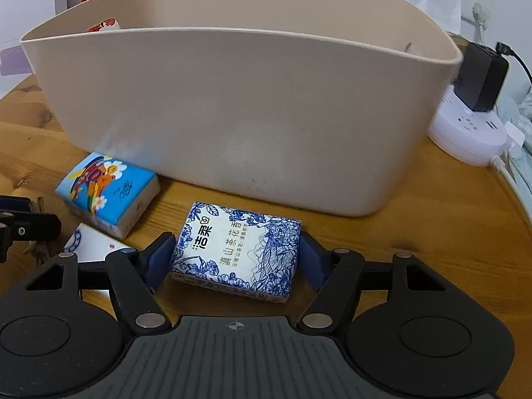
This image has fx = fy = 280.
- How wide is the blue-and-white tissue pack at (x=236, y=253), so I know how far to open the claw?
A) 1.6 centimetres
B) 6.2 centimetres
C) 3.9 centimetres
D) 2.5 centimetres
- C)
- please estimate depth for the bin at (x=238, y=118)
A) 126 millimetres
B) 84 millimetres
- A)
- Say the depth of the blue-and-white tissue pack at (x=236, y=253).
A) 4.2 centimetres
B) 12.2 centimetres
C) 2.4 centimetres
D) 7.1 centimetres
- B)
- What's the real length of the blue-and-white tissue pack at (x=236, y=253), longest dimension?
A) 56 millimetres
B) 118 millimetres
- A)
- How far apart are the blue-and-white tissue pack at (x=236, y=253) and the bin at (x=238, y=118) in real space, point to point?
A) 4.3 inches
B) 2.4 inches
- B)
